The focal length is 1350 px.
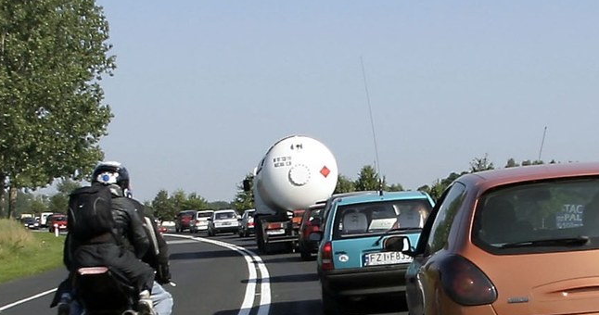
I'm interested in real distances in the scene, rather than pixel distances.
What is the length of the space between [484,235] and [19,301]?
55.6 feet

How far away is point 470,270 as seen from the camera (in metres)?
7.86

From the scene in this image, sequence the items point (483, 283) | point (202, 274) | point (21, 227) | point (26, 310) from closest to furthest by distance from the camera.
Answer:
point (483, 283) < point (26, 310) < point (202, 274) < point (21, 227)

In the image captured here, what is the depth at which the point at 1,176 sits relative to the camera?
6627 cm

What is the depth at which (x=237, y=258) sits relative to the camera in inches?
1544

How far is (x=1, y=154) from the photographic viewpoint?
65.5 m

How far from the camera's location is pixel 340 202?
61.6ft

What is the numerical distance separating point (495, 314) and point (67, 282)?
3.22 m

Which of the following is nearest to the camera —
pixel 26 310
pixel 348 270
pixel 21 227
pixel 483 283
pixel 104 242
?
pixel 483 283

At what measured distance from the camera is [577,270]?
7.76 m

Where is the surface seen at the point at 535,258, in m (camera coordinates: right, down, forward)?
(1.35, 0.58, 7.80)

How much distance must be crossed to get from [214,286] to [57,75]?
1650 inches

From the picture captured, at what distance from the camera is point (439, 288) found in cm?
799

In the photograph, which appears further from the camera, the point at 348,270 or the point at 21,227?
the point at 21,227

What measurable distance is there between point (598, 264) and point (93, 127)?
205ft

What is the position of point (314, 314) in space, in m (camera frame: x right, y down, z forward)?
(0.20, 2.08, 17.81)

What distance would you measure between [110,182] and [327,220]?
372 inches

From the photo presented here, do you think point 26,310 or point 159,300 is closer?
point 159,300

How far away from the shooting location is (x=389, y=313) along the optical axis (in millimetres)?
17468

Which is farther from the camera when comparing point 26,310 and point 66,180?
point 66,180

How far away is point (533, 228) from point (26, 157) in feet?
196

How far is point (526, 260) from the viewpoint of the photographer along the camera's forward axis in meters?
7.81

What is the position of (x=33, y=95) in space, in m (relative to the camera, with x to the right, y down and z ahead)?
(-12.86, -2.99, 64.81)
